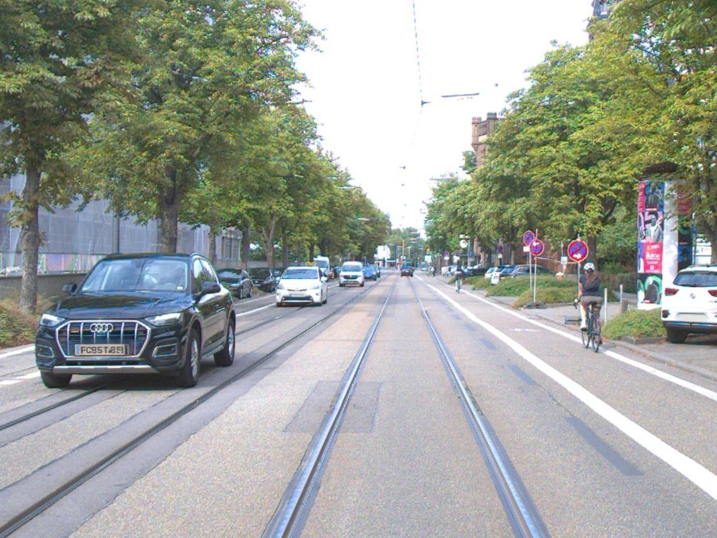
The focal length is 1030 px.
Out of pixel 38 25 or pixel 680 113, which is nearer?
pixel 38 25

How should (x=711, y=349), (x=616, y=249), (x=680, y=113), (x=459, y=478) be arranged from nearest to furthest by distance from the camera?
(x=459, y=478)
(x=711, y=349)
(x=680, y=113)
(x=616, y=249)

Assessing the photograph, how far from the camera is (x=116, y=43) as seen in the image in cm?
2536

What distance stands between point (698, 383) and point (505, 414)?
482cm

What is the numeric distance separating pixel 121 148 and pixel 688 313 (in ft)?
64.2

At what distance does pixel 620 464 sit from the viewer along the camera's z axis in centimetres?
798

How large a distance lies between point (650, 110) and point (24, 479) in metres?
20.8

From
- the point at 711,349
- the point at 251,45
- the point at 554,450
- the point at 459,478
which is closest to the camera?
the point at 459,478

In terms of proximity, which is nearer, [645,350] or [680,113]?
[645,350]

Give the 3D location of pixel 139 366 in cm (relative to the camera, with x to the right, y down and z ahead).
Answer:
(-273, 117, 1308)

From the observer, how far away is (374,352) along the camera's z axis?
18.4m

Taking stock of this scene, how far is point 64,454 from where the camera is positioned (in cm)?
833

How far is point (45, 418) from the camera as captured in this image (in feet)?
34.2

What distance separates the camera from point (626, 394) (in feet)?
42.0

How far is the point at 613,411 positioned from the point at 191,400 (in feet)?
15.4

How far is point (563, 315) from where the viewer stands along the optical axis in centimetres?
3464

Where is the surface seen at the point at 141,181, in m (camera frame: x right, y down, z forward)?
(-7.36, -2.84, 35.58)

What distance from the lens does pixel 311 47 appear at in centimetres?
3632

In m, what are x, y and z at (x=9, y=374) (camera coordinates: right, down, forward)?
(-5.10, 1.47, 15.42)

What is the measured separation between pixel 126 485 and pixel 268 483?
974 millimetres

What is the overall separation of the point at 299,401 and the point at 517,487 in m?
4.78

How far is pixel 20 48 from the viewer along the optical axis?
76.6 feet

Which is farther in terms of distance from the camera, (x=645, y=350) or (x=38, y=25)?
(x=38, y=25)
